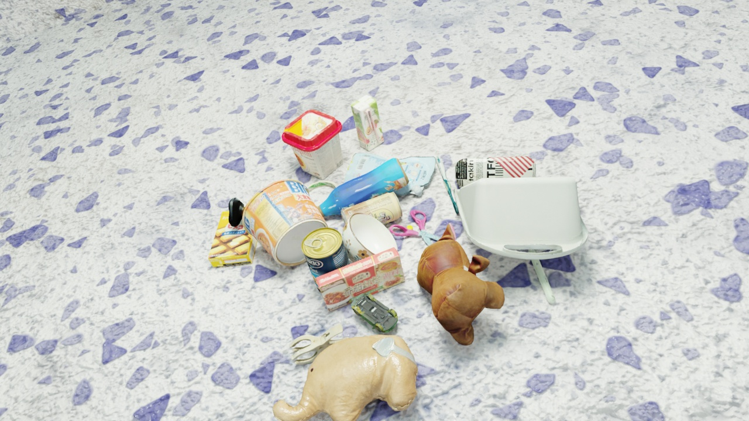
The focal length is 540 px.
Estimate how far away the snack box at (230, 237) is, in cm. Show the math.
Endpoints: (225, 210), (225, 265)
True size ~ 11.7 cm
Size in pixels = 265 - 210 = 55 px
Depth = focal length * true size / size in pixels = 540 * 11.7 / 55 = 114.9 cm
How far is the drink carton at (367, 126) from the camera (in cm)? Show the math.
Endpoints: (361, 97), (373, 148)
True size ~ 12.5 cm
Size in pixels = sqrt((373 - 361)**2 + (148 - 97)**2) = 52 px
Depth = focal length * true size / size in pixels = 540 * 12.5 / 52 = 129.8 cm
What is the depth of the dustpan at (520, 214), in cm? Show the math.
Endpoints: (462, 220), (581, 218)
True size ~ 21.6 cm
Size in pixels = sqrt((581 - 462)**2 + (220 - 218)**2) = 119 px
Depth = focal length * true size / size in pixels = 540 * 21.6 / 119 = 98.0 cm
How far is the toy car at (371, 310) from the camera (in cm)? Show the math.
Endpoints: (352, 298), (395, 327)
True size ~ 8.9 cm
Size in pixels = sqrt((395 - 352)**2 + (327 - 298)**2) = 52 px
Depth = focal length * true size / size in pixels = 540 * 8.9 / 52 = 92.4 cm
